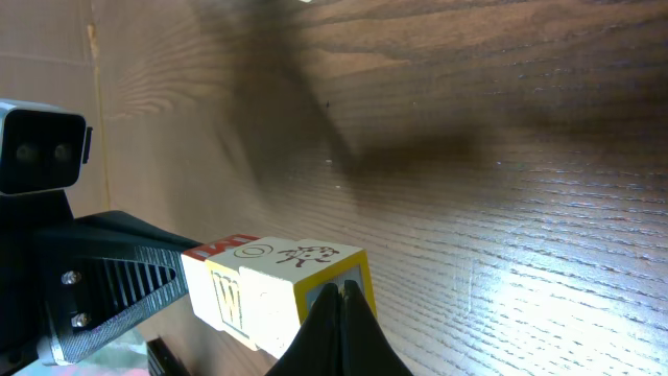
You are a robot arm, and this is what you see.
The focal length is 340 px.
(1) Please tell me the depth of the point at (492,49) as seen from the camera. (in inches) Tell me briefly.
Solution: The camera is separated from the point at (492,49) by 5.3 inches.
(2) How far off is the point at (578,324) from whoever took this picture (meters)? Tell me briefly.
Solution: The point at (578,324) appears at a camera distance of 0.123 meters.
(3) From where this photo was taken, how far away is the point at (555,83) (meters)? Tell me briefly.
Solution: In this image, the depth of the point at (555,83) is roughly 0.121 meters.
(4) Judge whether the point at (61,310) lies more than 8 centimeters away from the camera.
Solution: Yes
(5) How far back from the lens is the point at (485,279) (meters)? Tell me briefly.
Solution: In camera coordinates, the point at (485,279) has a depth of 0.147 meters.
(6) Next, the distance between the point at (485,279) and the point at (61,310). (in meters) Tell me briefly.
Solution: Between the point at (485,279) and the point at (61,310), the distance is 0.195 meters.
